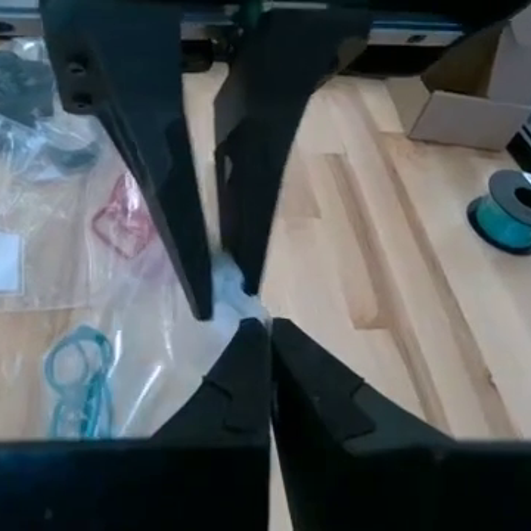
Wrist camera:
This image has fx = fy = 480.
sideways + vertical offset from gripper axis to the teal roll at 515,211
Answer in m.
0.213 m right, then 0.038 m down.
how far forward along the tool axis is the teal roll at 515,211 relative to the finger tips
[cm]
About 27.0 cm.
